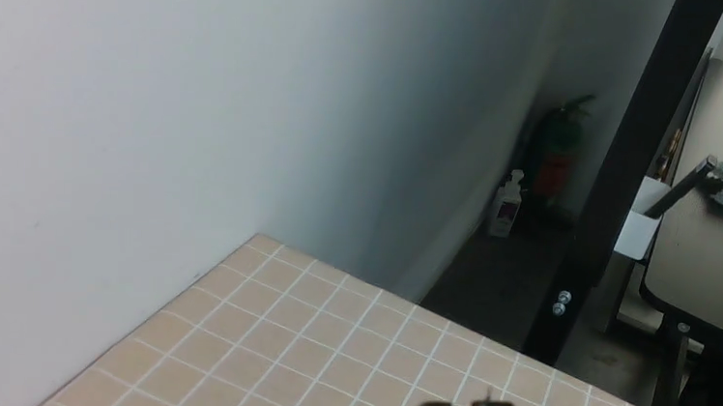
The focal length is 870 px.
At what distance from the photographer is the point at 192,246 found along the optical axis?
2.560ft

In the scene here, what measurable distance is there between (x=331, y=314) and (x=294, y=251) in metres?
0.10

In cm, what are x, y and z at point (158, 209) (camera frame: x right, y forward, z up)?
(-15.7, 70.0, -0.5)

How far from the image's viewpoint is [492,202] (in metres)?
2.57

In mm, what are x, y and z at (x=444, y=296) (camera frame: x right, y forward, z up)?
(217, 2278, -246)

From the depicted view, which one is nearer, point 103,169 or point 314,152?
point 103,169

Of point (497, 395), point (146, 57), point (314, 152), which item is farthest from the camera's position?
point (314, 152)

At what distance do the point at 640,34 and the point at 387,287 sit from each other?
1.19 meters

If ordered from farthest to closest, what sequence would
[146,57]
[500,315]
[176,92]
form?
[500,315] > [176,92] > [146,57]

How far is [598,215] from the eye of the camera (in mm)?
939

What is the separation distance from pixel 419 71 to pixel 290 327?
0.47 m

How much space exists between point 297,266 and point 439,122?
526mm

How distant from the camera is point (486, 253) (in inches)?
99.68

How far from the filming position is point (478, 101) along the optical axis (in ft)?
5.25

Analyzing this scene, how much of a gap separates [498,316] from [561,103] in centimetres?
66.0

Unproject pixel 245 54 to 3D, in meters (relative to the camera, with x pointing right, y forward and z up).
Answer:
(-0.093, 0.733, 0.121)

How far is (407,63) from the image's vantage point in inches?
44.31

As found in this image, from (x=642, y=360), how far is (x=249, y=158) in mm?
1811

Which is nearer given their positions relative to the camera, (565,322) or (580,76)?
(565,322)

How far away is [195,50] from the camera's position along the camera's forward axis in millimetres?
660

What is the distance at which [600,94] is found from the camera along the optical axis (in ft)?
8.08

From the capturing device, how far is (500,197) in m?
2.55

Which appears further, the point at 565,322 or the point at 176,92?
the point at 565,322
